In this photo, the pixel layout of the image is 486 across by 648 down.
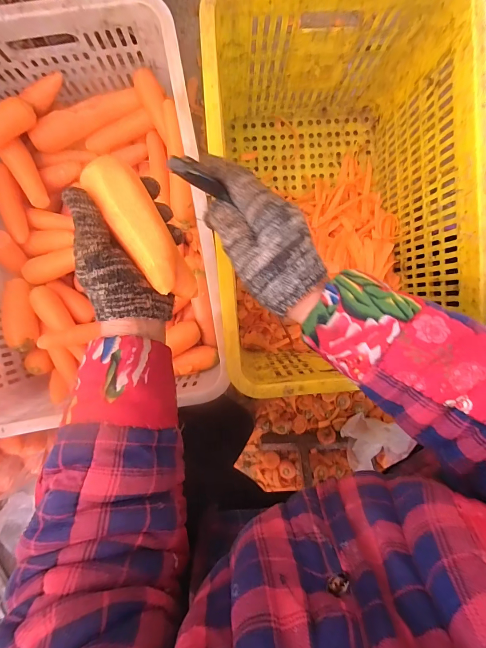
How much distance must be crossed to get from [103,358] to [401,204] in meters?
0.59

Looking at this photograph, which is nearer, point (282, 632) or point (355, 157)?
point (282, 632)

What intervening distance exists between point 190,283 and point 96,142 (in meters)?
0.44

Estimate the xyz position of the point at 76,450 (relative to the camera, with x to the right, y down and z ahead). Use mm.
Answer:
(-121, 92, 241)

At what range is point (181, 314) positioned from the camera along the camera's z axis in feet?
1.82

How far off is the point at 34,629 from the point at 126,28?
0.62 meters

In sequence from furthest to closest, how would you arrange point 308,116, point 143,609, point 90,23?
point 308,116
point 90,23
point 143,609

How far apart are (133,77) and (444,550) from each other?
669 millimetres

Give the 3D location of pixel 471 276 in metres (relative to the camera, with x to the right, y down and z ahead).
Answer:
(0.316, -0.066, 0.442)

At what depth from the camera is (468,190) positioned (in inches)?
16.96

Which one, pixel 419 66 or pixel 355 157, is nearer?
pixel 419 66

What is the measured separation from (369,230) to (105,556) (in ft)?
2.07

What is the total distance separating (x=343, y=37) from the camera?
0.48 meters

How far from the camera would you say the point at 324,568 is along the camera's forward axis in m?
0.21

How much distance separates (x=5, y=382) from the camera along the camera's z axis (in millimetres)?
496

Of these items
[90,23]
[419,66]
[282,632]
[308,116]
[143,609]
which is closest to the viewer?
[282,632]

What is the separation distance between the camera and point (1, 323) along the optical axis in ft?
1.65

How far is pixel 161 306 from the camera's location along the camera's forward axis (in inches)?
11.25

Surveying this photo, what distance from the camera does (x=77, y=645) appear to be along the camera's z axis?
184mm

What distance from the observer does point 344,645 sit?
15.3 cm

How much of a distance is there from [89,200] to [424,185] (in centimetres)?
52.7

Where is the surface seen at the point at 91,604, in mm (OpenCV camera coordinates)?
(-90, 168, 200)

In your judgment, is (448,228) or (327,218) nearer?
(448,228)
